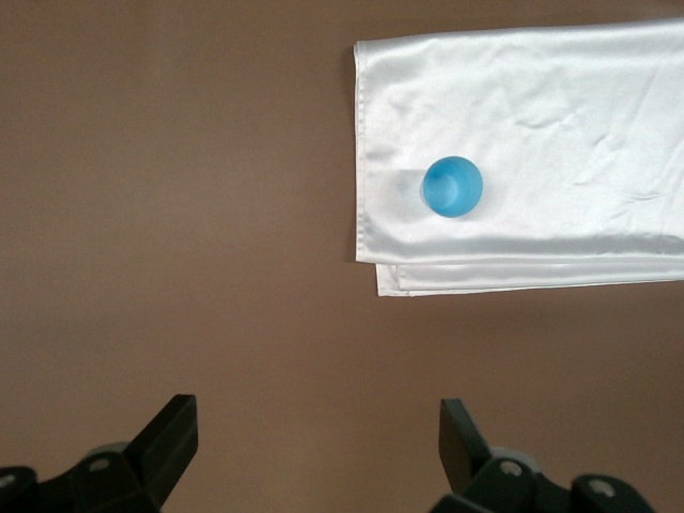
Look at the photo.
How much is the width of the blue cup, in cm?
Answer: 7.9 centimetres
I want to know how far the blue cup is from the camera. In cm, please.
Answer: 53.9 centimetres
